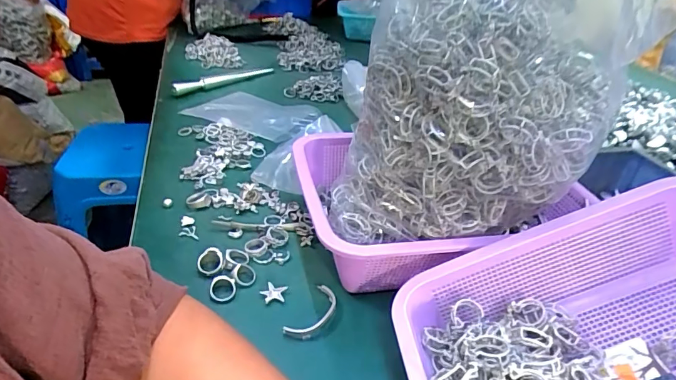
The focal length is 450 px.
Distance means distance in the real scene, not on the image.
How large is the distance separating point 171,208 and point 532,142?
1.260 ft

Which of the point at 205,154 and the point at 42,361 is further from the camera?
the point at 205,154

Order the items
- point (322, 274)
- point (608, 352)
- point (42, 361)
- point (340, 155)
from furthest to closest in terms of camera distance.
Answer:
1. point (340, 155)
2. point (322, 274)
3. point (608, 352)
4. point (42, 361)

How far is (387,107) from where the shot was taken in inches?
13.63

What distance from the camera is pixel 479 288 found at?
0.368 meters

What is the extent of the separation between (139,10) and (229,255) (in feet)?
2.658

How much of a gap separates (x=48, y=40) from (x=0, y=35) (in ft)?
0.631

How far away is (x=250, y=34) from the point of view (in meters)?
1.066

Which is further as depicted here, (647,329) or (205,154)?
(205,154)

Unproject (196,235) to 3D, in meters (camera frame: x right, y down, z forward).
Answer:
(-0.150, 0.049, 0.474)

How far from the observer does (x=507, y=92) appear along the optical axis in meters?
0.324

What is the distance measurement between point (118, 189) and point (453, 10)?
0.912m

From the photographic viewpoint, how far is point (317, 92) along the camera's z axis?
0.811 metres

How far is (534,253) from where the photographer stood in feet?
1.186

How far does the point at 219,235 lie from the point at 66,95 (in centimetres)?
228.9

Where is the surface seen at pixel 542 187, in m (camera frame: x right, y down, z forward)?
(0.170, -0.002, 0.371)

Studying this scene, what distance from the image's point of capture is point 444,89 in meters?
0.309

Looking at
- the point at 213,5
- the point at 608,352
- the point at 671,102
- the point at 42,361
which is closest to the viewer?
the point at 42,361

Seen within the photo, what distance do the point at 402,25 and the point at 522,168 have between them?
142mm

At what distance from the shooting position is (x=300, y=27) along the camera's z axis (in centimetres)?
105.1

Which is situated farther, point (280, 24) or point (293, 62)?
point (280, 24)

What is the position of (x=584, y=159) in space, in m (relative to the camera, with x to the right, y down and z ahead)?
(0.197, -0.024, 0.359)

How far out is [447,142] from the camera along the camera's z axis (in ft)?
1.098
